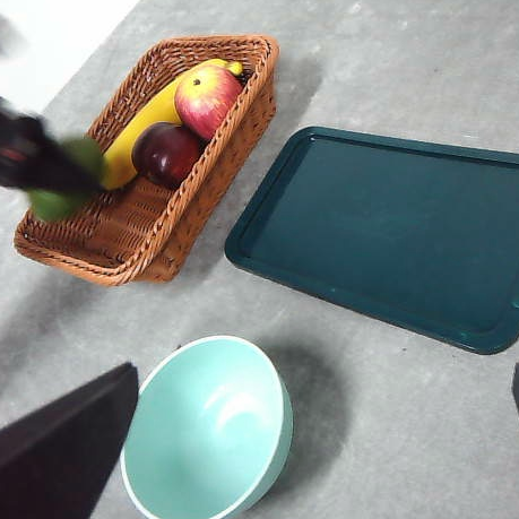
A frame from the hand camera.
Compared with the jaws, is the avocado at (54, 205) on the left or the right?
left
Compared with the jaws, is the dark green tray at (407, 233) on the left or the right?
right
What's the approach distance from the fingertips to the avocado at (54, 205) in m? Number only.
0.32
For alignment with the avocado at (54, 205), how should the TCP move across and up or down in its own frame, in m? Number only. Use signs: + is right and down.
[-0.23, 0.05]
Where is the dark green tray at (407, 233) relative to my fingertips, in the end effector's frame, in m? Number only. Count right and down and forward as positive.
[0.07, 0.06, 0.28]
